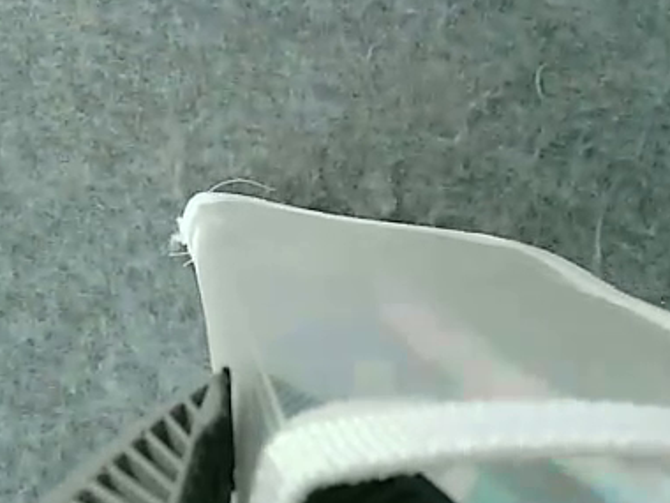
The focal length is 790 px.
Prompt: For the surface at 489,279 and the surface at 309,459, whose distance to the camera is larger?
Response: The surface at 489,279

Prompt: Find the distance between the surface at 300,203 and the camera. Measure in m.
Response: Approximately 0.285 m

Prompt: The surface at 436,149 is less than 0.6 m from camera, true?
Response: Yep

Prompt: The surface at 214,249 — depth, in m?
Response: Approximately 0.270 m

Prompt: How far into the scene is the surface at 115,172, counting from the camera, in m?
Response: Approximately 0.281 m

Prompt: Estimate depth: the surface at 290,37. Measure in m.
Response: Approximately 0.290 m

